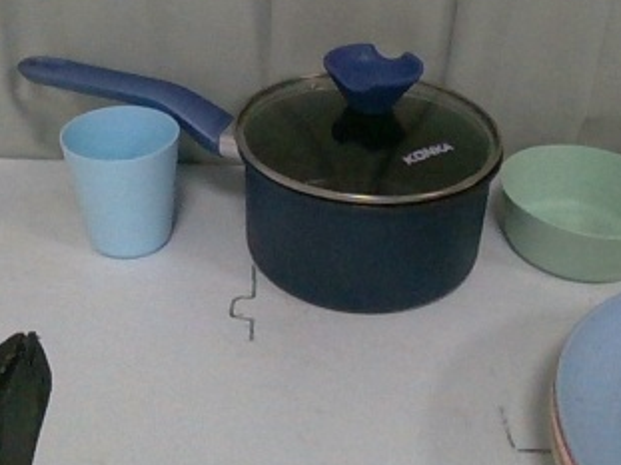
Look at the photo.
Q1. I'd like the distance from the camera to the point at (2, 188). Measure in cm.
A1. About 60.6 centimetres.

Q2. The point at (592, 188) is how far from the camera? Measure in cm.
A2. The point at (592, 188) sits about 60.3 centimetres away.

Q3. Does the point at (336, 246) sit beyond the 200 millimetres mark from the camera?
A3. Yes.

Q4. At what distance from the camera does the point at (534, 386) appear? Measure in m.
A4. That's 0.463 metres.

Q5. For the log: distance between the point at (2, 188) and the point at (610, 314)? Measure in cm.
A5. Roughly 43.9 centimetres in a straight line.

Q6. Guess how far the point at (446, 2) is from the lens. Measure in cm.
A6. About 54.4 centimetres from the camera.

